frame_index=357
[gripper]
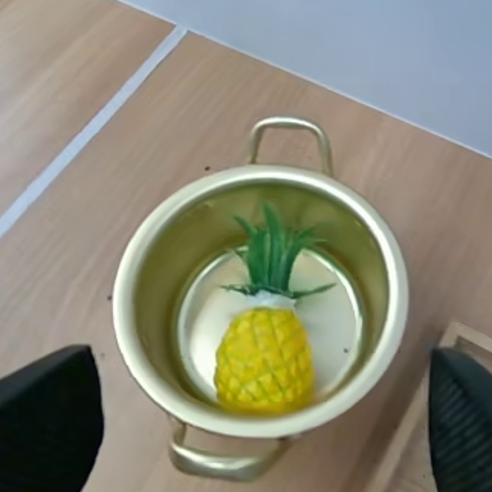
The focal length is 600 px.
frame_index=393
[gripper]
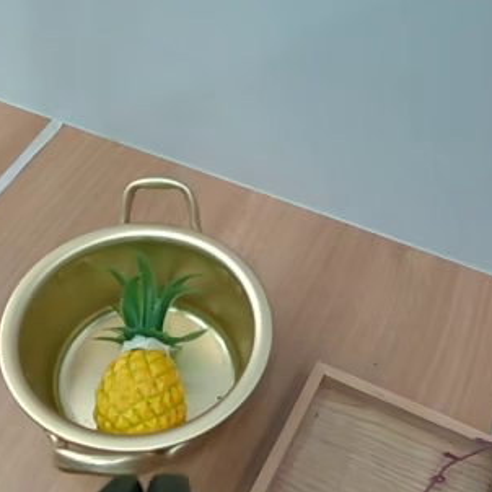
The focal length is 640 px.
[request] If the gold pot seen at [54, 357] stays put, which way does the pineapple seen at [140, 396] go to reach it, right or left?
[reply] Left
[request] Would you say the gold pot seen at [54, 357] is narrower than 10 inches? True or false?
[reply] True
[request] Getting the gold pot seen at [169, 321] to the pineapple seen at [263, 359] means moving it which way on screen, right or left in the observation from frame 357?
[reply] Right
